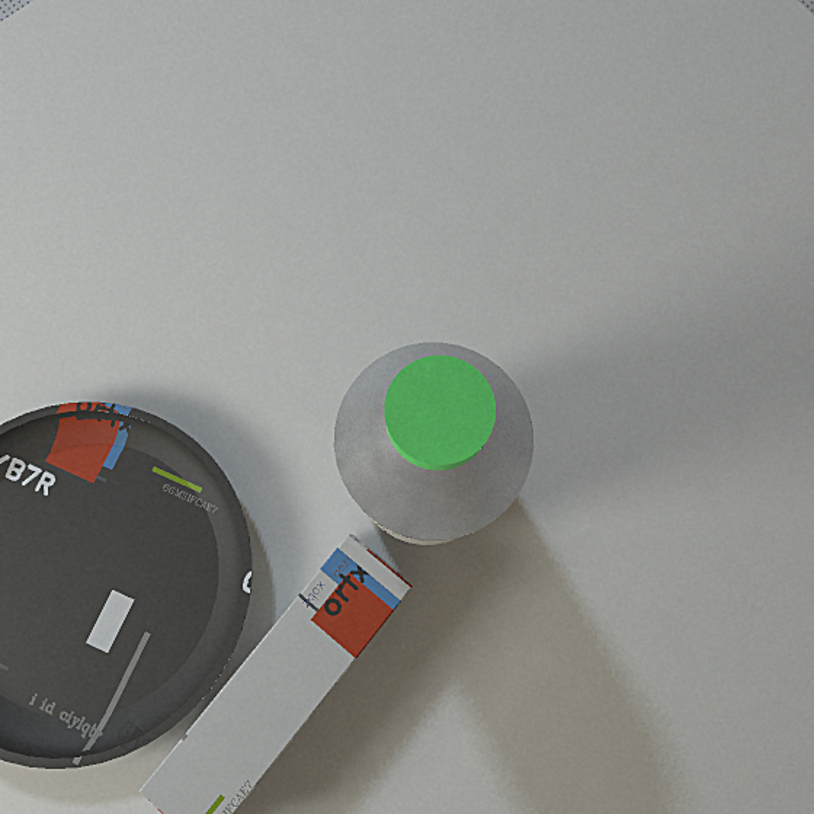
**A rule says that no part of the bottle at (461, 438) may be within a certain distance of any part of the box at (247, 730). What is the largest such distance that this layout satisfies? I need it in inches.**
0.4 inches.

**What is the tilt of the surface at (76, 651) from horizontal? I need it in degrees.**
0 deg.

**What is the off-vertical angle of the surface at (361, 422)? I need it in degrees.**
33 deg.

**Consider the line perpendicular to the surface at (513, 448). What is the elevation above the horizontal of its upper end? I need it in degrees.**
33 deg.

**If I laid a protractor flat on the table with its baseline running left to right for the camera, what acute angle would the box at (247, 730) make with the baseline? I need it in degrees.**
51 deg.

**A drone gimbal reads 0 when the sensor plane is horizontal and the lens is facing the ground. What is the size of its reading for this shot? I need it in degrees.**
12 deg.

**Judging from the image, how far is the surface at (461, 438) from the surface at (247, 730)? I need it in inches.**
7.0 inches.

